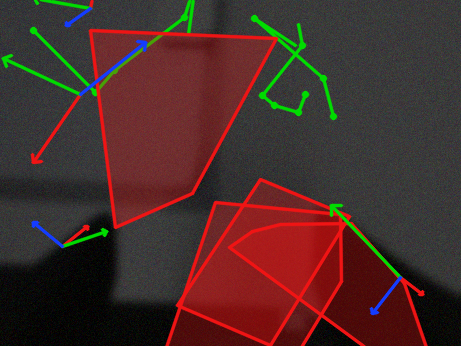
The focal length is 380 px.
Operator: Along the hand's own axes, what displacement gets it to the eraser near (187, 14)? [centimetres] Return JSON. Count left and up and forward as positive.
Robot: {"left_cm": 2.0, "up_cm": 4.7, "forward_cm": 30.4}
